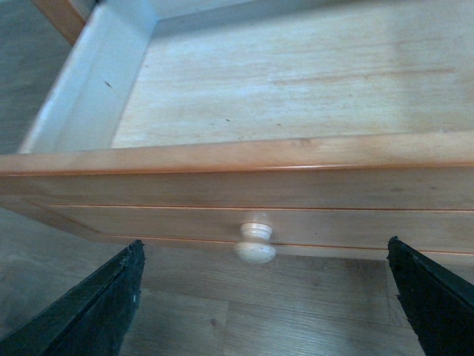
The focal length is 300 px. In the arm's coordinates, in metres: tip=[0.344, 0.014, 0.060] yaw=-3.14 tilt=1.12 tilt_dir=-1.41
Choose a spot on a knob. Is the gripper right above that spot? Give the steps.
Knob: pixel (255, 243)
Going straight down, the gripper lands at: (325, 340)
Offset right in the image: about -0.016 m
Offset up in the image: about 0.024 m
Image right, in the arm's axes = (cos(yaw), sin(yaw)) = (cos(-3.14), sin(-3.14)) = (-1.000, -0.002)
Image up, in the arm's axes = (-sin(yaw), cos(yaw)) = (0.002, -1.000)
Move = offset right * image right + offset up * image up = -0.016 * (-1.000, -0.002) + 0.024 * (0.002, -1.000) = (0.016, -0.024) m
Goal = tip + move = (0.344, 0.014) + (0.016, -0.024) = (0.360, -0.010) m
Distance to move = sqrt(0.016^2 + (-0.024)^2) = 0.029 m
Lined up (within 0.02 m)? 0.029 >= 0.02, so no
